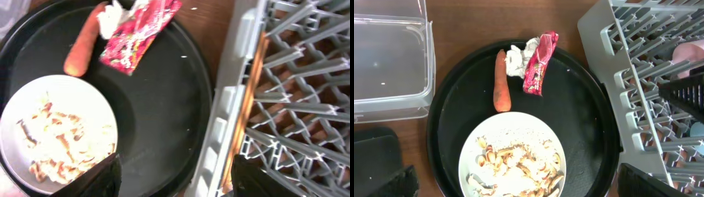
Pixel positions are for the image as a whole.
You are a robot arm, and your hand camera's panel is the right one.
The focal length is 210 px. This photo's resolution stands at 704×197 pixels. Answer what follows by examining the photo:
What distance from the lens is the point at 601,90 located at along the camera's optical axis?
43.9cm

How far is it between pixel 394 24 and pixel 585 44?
39.7 centimetres

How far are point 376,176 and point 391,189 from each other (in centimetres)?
30.0

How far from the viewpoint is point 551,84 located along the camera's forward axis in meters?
0.433

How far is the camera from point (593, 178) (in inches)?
15.94

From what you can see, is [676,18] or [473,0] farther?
[676,18]

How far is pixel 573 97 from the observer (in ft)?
1.445

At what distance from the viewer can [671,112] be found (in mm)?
492

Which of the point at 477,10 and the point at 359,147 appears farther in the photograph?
the point at 477,10

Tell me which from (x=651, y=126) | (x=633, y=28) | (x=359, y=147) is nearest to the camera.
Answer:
(x=359, y=147)

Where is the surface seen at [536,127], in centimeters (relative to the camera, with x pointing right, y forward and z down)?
(1.2, 37.7, 5.3)

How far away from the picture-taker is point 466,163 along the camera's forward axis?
332 millimetres

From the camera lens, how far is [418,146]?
0.327 meters

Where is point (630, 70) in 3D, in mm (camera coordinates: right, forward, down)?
(186, 386, -51)

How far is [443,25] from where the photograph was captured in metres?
0.401

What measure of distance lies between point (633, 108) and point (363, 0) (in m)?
0.537

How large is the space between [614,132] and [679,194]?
379 mm
